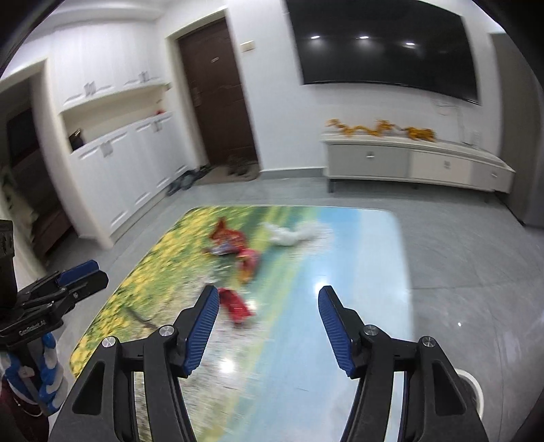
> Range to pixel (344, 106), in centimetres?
Depth: 129.8 cm.
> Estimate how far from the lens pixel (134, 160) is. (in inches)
Roughly 65.0 in from the viewpoint.
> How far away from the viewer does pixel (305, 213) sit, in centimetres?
The depth is 48.4 cm.
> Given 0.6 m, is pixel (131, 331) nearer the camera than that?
yes
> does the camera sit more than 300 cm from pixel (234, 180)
no
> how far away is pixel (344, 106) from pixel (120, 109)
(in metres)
It's about 2.209 m.
